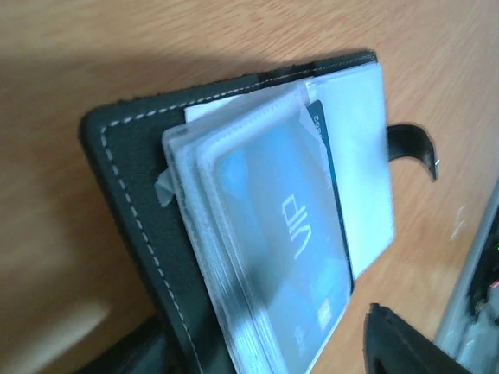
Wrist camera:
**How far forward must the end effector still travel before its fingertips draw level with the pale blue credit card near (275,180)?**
Roughly 20 millimetres.

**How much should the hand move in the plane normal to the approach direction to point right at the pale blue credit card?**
1 millimetre left, then 36 millimetres up.

